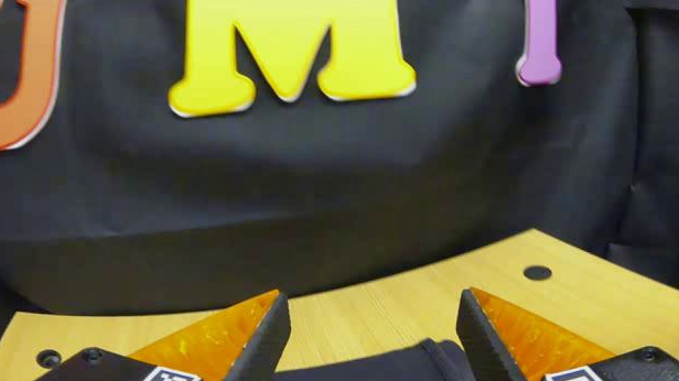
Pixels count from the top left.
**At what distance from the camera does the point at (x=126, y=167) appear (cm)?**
42.0 cm

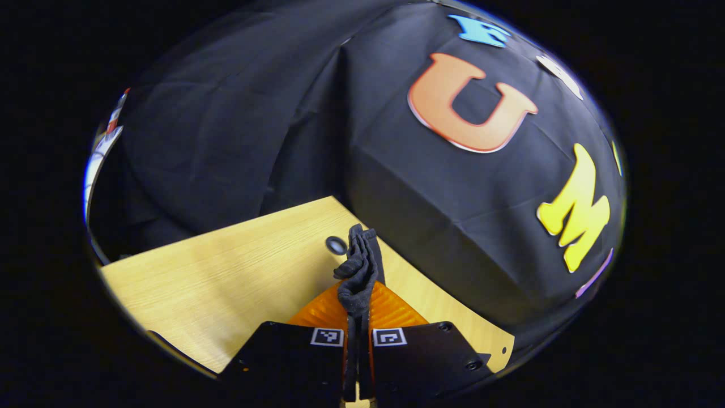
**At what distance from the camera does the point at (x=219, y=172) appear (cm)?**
48.1 cm

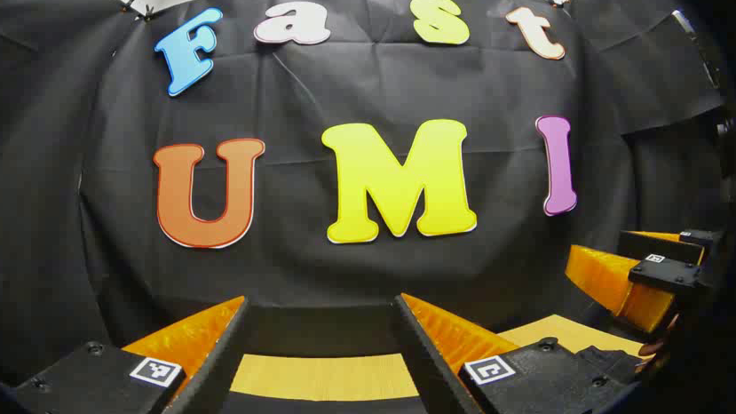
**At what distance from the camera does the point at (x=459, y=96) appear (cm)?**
69.6 cm

